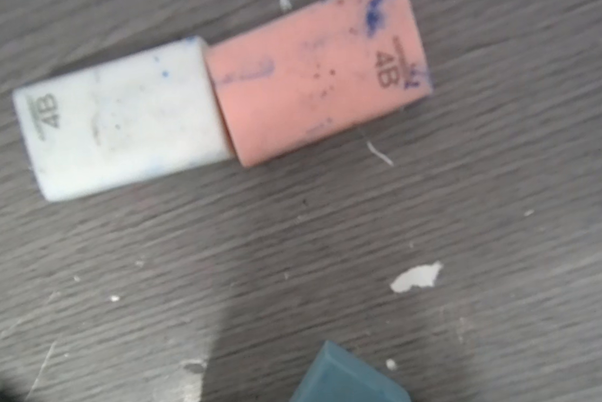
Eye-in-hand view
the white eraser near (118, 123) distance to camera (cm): 7.9
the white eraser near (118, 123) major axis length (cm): 4.2
